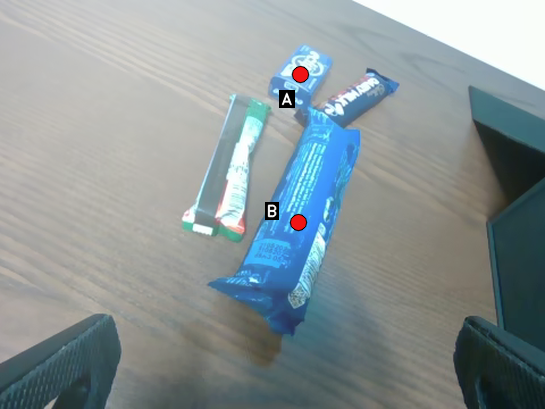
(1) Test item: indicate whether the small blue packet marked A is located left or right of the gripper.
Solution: right
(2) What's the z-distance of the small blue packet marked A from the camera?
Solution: about 13.3 inches
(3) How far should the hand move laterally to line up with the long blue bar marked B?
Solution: right: 0.3 inches
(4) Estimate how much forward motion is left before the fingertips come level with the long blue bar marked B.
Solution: about 4.4 inches
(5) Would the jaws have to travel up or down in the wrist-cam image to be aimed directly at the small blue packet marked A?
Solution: up
